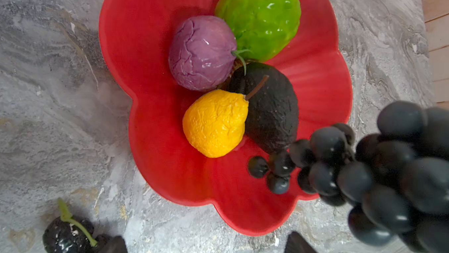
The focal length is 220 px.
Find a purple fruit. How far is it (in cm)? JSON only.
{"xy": [202, 58], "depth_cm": 16.7}
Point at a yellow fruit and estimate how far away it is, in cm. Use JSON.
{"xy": [215, 117], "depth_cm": 17.1}
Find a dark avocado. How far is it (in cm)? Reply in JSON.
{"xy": [272, 113], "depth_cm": 19.1}
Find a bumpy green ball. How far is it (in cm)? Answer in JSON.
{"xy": [259, 4], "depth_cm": 18.0}
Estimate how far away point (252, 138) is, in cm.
22.0
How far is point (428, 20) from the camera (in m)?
0.547
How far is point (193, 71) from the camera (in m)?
0.172
